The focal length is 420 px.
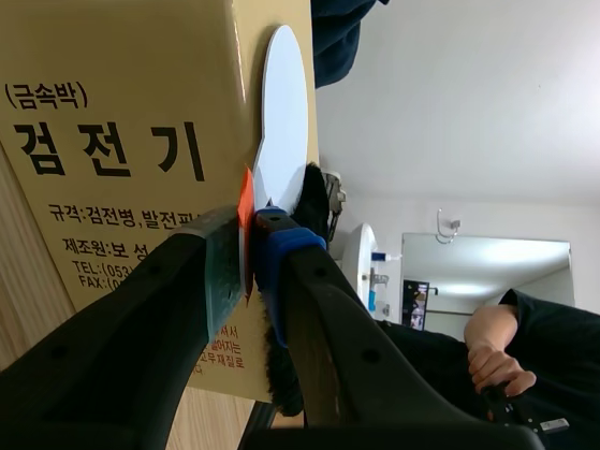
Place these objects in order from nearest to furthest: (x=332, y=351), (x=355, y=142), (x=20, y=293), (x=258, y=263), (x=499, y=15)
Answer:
(x=332, y=351) < (x=258, y=263) < (x=20, y=293) < (x=499, y=15) < (x=355, y=142)

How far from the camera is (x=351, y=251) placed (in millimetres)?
2405

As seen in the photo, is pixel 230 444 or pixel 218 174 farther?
pixel 230 444

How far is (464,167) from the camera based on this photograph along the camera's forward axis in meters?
2.152

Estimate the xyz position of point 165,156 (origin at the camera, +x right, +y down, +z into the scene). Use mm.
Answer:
(-44, -22, 135)

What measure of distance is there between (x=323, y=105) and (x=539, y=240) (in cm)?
159.3

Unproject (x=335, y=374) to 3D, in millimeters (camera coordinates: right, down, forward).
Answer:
(5, 23, 65)

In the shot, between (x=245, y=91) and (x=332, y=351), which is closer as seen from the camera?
(x=332, y=351)

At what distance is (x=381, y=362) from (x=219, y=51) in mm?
91

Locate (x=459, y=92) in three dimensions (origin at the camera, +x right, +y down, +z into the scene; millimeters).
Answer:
(592, -489, 1547)

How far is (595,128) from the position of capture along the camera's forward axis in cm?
164.5

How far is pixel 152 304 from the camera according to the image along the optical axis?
76mm

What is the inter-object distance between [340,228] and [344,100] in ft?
4.170

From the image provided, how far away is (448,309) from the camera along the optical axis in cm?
311.3

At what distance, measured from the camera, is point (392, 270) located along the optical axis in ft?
8.897

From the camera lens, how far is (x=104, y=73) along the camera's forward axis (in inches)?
4.91

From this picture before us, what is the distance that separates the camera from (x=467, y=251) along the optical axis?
8.996ft

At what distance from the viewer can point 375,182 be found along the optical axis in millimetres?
2522

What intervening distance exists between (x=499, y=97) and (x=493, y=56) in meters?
0.243

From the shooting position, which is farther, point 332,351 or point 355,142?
point 355,142

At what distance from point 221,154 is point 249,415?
0.418 meters

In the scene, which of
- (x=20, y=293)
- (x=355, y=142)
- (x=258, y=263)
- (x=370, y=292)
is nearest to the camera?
(x=258, y=263)

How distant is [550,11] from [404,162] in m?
1.117
